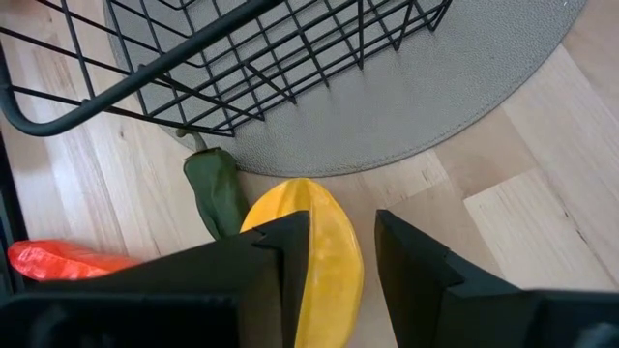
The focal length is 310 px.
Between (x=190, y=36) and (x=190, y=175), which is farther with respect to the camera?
(x=190, y=36)

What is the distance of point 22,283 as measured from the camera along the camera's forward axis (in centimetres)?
27.4

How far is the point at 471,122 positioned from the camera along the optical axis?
19.6 cm

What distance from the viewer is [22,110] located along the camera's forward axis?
0.300 meters

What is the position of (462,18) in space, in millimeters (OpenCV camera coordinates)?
(101, -103, 205)

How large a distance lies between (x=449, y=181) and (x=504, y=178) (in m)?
0.031

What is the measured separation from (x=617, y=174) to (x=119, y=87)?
24.7 cm

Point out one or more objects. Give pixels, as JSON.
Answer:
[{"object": "basket", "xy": [242, 58]}]

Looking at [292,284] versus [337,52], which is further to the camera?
[337,52]

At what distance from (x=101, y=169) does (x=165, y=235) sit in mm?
88

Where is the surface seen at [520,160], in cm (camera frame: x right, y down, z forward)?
(12.7, -0.9, 18.7)

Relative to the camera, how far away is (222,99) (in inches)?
9.57

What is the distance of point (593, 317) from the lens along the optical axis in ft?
0.115

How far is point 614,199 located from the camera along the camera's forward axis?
173 millimetres

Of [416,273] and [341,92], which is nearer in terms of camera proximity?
[416,273]

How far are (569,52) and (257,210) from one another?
0.208m

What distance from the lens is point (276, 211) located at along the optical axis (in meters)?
0.172

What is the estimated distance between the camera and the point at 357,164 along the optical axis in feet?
0.693
